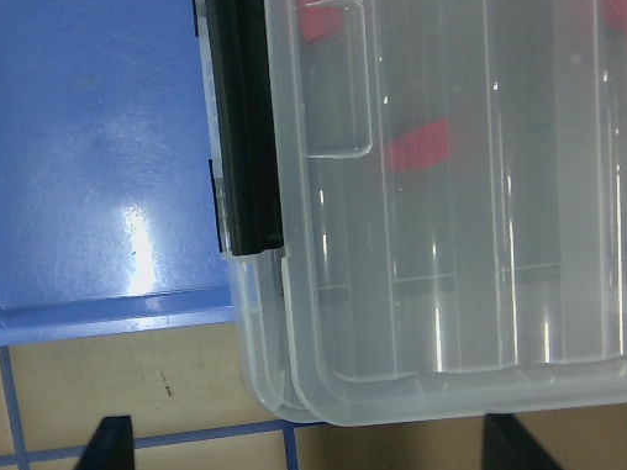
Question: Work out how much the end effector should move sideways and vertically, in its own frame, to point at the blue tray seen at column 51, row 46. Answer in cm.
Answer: The gripper should go 18.9 centimetres left and 16.2 centimetres up.

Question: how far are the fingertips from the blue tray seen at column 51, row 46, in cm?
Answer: 40.9 centimetres, roughly.

